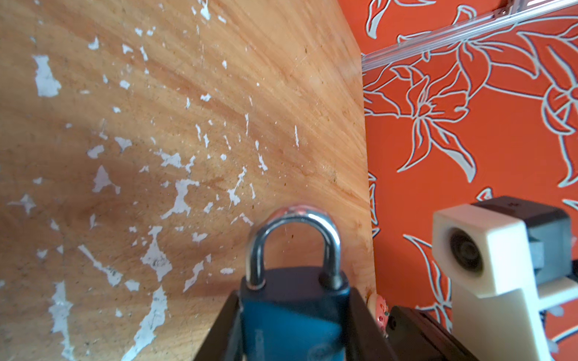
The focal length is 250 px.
**Question:** How much further away from here is the spot at (120, 108) than the spot at (18, 266)? No need to be exact. Say it as you would aloud.
**Answer:** Four centimetres.

**Question:** How much further away from here is the spot at (442, 238) than the spot at (333, 244)? No need to be exact. Say it as you would aloud.
**Answer:** Five centimetres.

**Question:** How much further away from here is the spot at (305, 170) than the spot at (457, 272)? No need to be exact. Say it as you would aloud.
**Answer:** Twenty-three centimetres.

**Question:** Give me the range from the camera to the spot at (541, 307). No need to be exact. Say it as you would aloud.
**Answer:** Eleven centimetres.

**Question:** Calculate the distance from the spot at (442, 238) to the spot at (120, 108). No need to be exact. Say it as you would aloud.
**Answer:** Twenty centimetres.

**Question:** Could you tell me how far apart the spot at (541, 307) and the spot at (18, 266) really are? No need to be exact. Say it as you would aloud.
**Answer:** Twenty-two centimetres.

